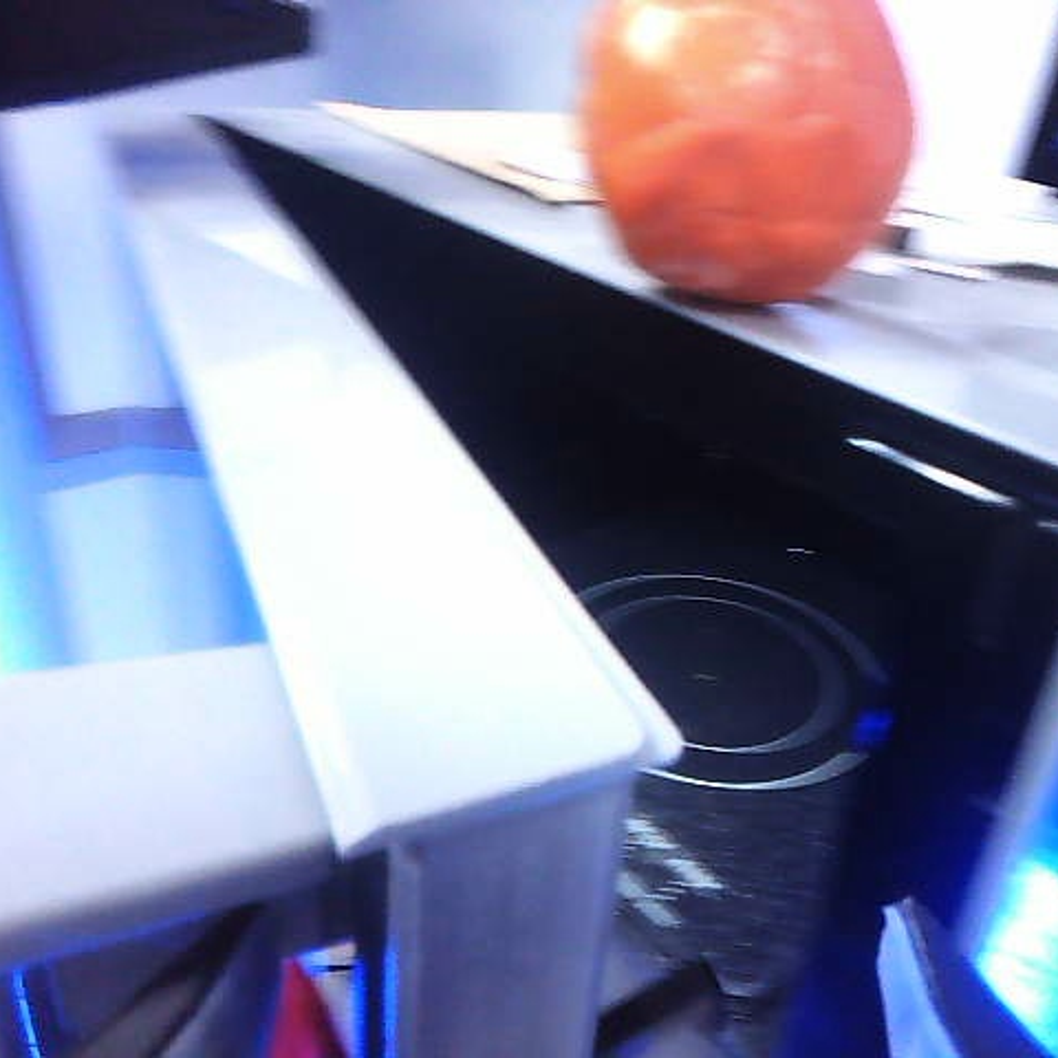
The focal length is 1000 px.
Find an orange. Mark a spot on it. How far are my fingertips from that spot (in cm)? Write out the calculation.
Where the fingertips would meet: at (582, 915), depth: about 9.6 cm
Orange: at (748, 122), depth: about 18.5 cm
Ahead = object depth - fingertip depth = 18.5 - 9.6 = 8.9 cm
Right of the fingertips: about 2.2 cm
Down from the fingertips: about -11.1 cm
Straight-line distance = sqrt(ahead^2 + right^2 + down^2) = sqrt(8.9^2 + 2.2^2 + (-11.1)^2) = 14.4 cm
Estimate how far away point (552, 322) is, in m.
0.26
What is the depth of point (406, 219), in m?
0.29
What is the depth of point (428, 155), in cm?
35.5
